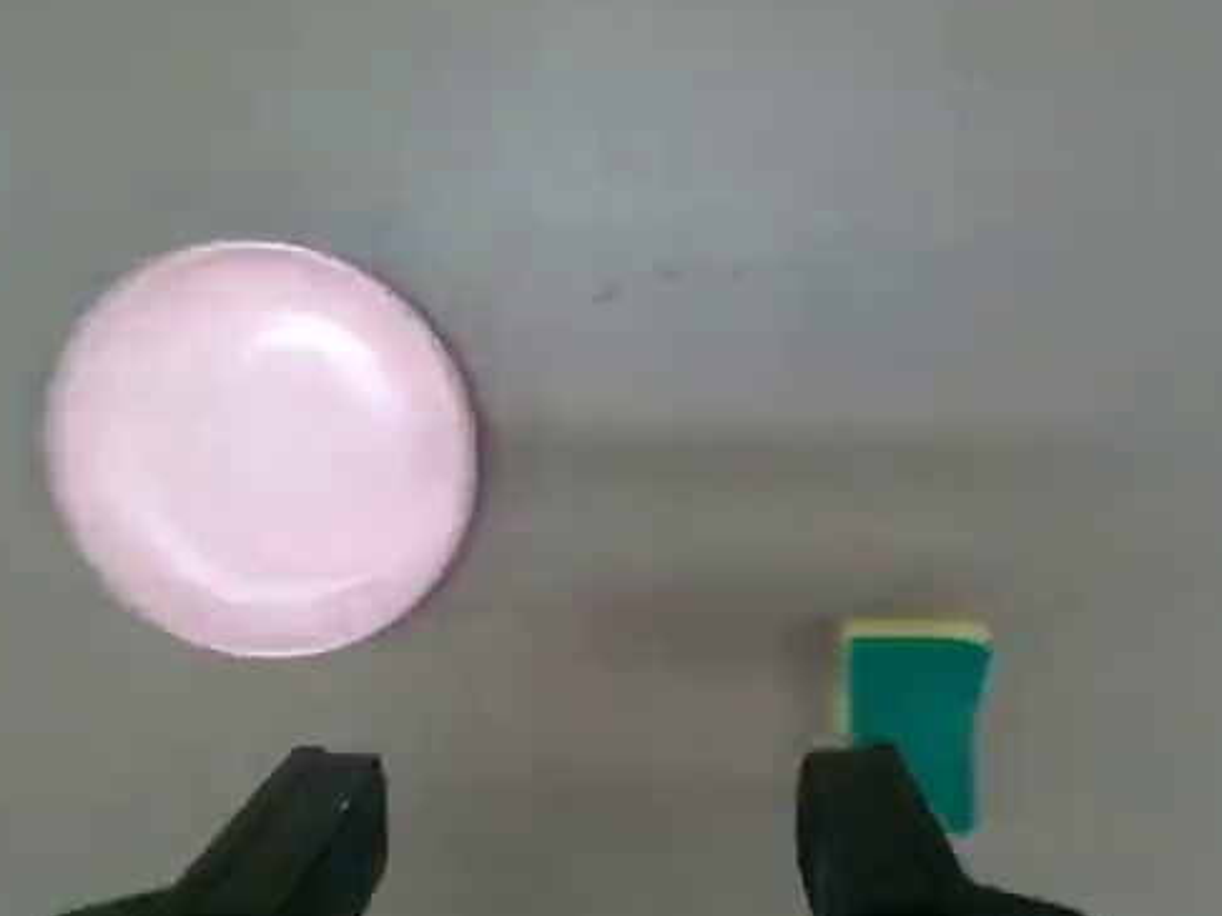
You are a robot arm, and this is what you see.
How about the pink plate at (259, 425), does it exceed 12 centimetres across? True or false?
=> True.
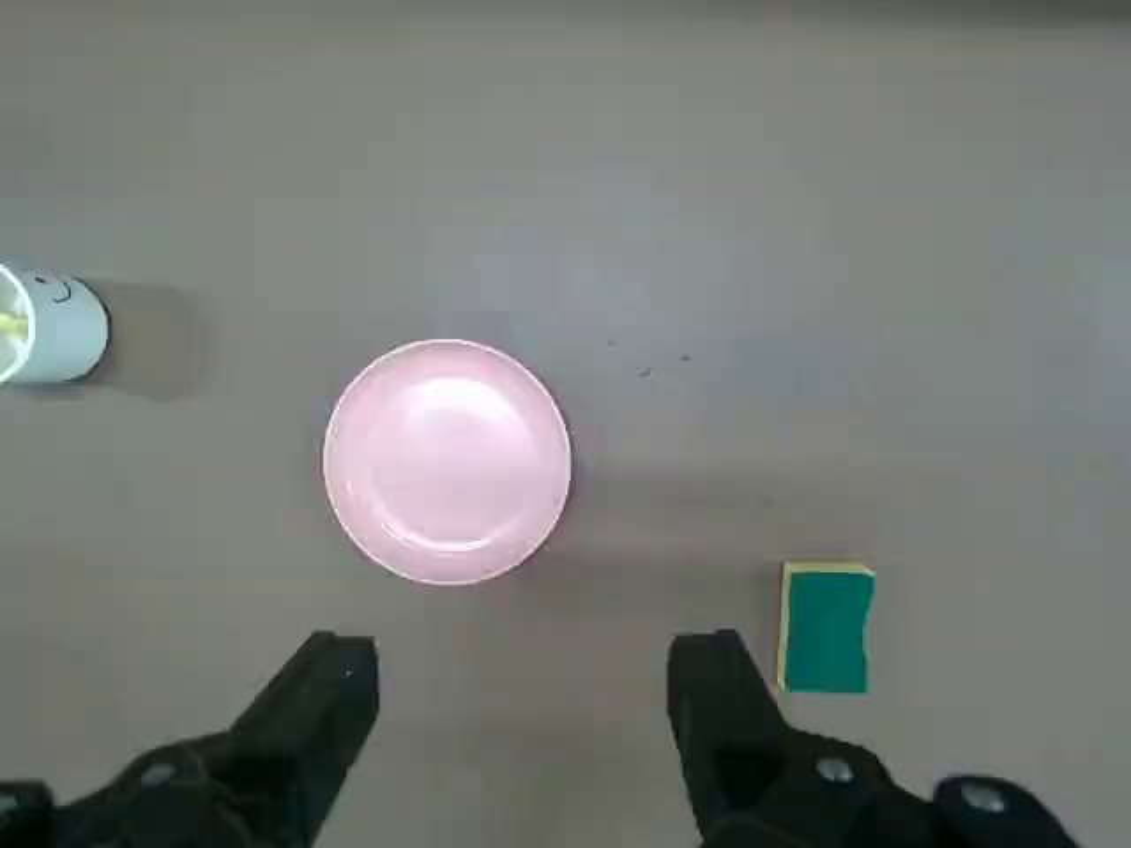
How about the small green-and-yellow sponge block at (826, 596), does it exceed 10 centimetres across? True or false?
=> False.
